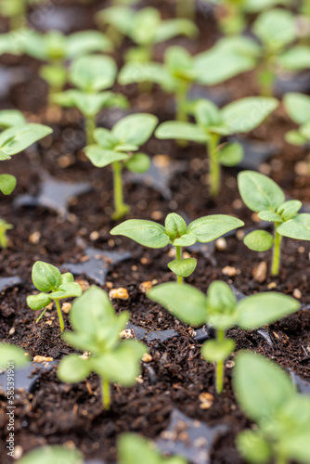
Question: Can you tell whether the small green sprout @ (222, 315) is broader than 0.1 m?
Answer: No

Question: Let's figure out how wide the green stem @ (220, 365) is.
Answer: About 0.002 m across.

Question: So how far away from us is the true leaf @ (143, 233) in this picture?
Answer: Approximately 0.248 m.

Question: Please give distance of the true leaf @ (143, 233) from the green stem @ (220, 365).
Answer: 0.049 m or so.

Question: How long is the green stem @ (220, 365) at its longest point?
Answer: 0.018 m.

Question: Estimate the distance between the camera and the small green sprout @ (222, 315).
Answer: Roughly 0.219 m from the viewpoint.

